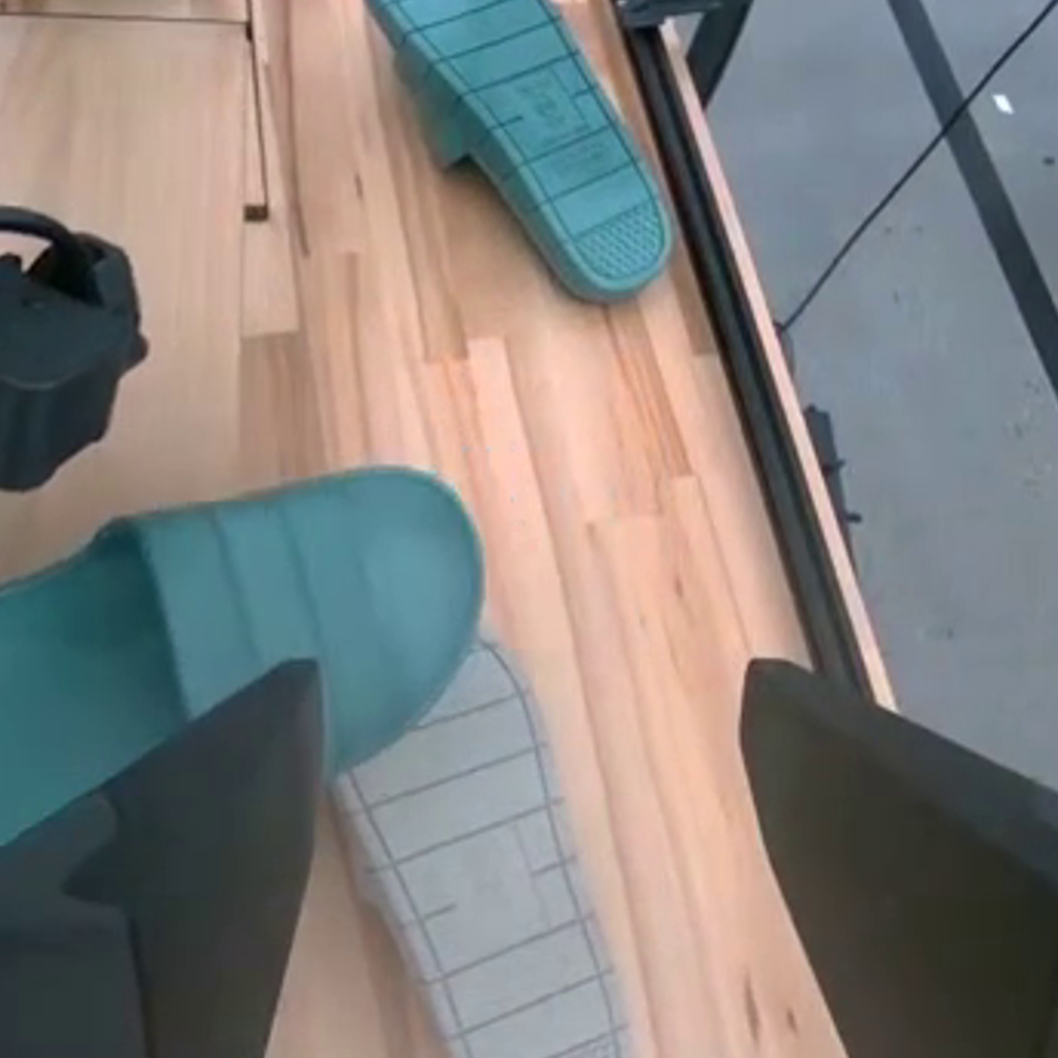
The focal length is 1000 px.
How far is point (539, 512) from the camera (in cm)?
56.6
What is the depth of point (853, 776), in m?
0.083
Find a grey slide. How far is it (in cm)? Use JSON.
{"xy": [478, 822], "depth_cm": 44.2}
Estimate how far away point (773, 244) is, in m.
1.701
